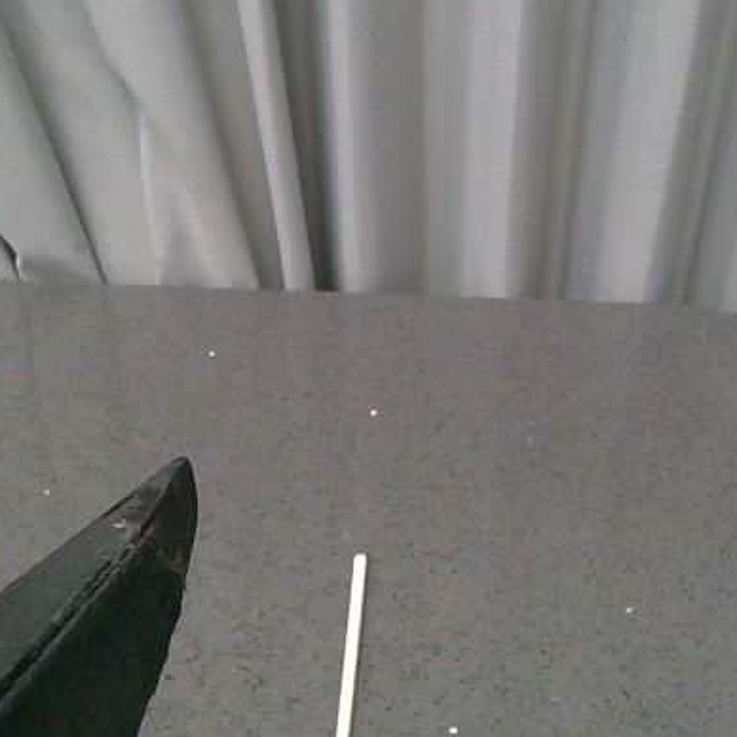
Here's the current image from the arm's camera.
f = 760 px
Operator: Locate a chopstick with one point. If something is missing from the image, reply "N/A".
Robot: <350, 652>
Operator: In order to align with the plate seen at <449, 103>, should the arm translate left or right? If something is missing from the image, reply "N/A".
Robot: N/A
